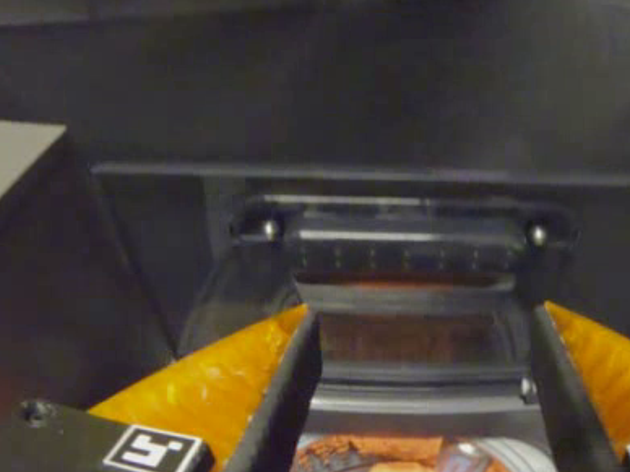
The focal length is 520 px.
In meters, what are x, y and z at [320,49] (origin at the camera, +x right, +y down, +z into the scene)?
(0.001, -0.257, 0.601)

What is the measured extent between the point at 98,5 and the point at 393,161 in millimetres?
475

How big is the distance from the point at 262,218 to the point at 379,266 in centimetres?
6.9

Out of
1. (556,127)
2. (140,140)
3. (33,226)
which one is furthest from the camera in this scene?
(140,140)

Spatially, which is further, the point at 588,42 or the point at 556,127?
the point at 556,127

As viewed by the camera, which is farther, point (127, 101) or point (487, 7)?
point (127, 101)

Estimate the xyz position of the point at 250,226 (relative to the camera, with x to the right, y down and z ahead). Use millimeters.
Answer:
(-36, -5, 292)

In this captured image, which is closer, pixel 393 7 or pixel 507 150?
pixel 393 7

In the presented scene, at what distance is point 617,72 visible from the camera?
1.795 feet

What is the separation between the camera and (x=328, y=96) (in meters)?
0.657

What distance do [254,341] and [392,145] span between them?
61.2 centimetres

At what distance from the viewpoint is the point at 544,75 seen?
1.971 feet

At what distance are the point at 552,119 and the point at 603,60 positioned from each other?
12.0 centimetres

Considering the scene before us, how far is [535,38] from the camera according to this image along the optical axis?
1.865 ft

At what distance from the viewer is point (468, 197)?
26.2cm

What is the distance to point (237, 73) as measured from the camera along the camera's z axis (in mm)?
631

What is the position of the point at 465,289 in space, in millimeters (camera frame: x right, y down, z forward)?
(85, 38, 297)

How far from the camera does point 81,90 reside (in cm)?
65.1

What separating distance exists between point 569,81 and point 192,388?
2.137 feet

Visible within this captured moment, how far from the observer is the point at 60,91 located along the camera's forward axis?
0.653 metres

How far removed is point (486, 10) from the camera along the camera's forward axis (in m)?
0.549

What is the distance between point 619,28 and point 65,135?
609 mm

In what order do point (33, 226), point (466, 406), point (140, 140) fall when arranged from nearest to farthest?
point (33, 226) < point (466, 406) < point (140, 140)
